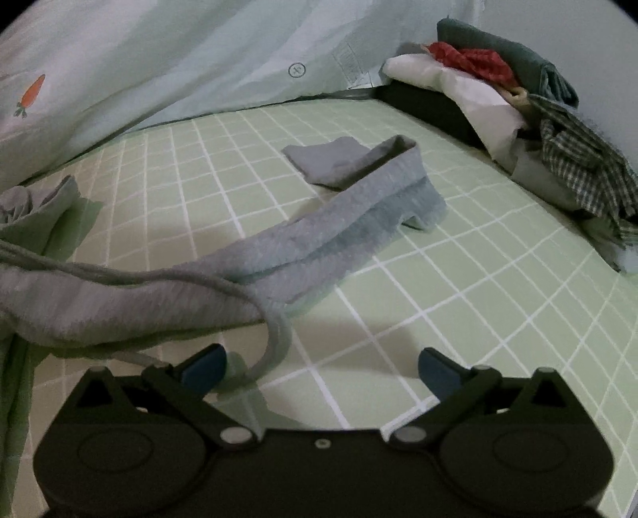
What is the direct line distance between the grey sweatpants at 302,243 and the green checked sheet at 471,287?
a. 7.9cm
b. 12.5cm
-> b. 12.5cm
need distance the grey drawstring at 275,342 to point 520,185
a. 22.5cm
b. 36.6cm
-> b. 36.6cm
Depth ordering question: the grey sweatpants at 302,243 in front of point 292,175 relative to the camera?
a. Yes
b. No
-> a. Yes
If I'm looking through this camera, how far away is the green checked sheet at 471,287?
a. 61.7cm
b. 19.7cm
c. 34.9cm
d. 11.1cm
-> b. 19.7cm
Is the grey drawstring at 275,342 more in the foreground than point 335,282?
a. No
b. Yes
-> b. Yes
